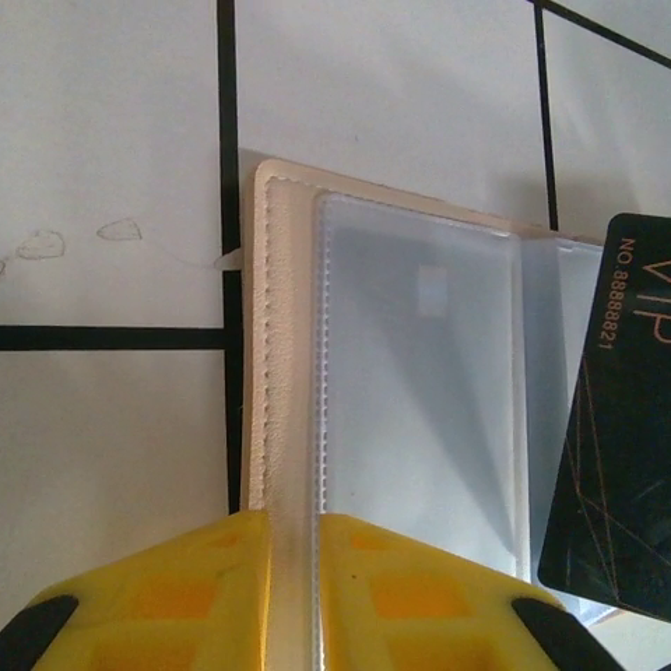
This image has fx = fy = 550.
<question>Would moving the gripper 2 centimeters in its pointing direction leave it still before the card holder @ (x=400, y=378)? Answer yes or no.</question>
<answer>Yes.</answer>
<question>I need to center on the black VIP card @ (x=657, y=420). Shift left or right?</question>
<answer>Right.</answer>
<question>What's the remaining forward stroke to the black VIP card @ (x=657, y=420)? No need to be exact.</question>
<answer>3 centimeters.</answer>
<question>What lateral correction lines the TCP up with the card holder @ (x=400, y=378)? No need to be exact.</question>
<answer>2 centimeters right.</answer>
